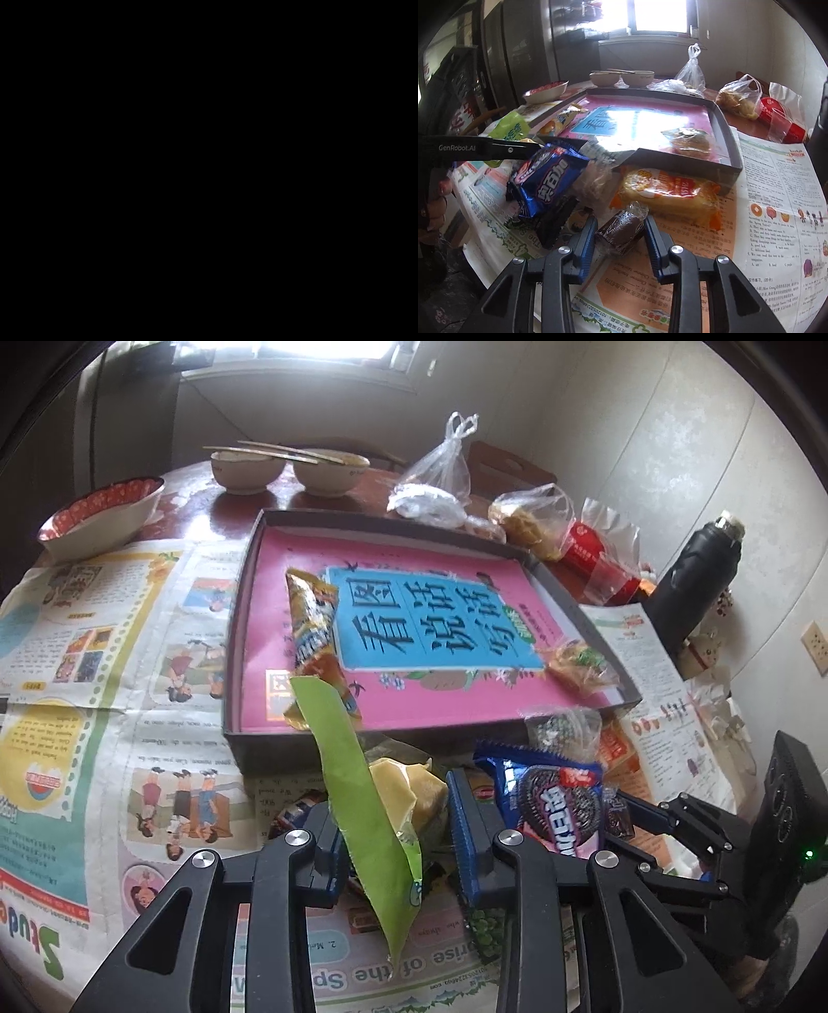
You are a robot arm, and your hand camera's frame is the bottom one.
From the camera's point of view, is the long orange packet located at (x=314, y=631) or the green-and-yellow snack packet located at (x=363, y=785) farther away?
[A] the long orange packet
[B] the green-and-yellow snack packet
A
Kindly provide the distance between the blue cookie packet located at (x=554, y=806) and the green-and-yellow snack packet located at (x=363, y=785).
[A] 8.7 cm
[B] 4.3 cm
A
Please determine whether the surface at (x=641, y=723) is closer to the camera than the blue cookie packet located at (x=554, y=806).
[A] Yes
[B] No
B
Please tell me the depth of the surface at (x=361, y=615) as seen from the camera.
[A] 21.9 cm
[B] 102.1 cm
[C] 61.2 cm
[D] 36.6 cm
A
